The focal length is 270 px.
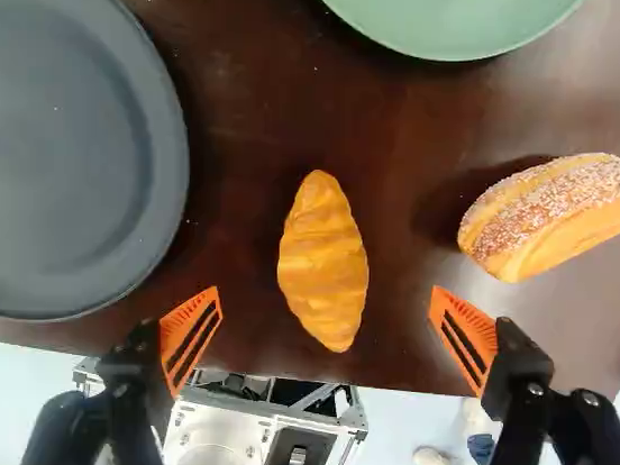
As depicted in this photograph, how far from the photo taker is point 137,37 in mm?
174

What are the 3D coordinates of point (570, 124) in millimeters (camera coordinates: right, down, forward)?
(211, -88, 203)

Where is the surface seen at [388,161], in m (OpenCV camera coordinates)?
(0.062, -0.056, 0.208)

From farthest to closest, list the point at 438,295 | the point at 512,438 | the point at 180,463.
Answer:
the point at 180,463, the point at 438,295, the point at 512,438

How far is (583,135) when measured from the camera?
0.205m

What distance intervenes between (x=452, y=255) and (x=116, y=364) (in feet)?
0.768

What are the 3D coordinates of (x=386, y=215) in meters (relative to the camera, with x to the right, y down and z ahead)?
(0.064, -0.015, 0.217)

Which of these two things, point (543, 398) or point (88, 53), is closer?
point (543, 398)

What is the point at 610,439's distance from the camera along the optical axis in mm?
77

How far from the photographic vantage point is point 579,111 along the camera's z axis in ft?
0.658

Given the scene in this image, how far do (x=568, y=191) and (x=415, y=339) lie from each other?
0.165m

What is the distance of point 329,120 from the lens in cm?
20.2

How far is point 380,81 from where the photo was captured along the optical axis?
196 mm

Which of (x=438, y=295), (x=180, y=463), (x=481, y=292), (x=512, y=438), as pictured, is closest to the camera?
(x=512, y=438)

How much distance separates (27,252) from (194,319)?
0.570 feet

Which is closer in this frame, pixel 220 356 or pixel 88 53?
pixel 88 53

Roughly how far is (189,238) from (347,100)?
16.2 cm

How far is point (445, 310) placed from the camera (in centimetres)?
15.6

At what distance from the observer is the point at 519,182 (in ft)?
0.603

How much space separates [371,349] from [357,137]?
187 mm

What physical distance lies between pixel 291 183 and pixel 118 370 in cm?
15.2

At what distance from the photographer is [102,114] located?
19.4 cm

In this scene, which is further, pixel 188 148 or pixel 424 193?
pixel 424 193
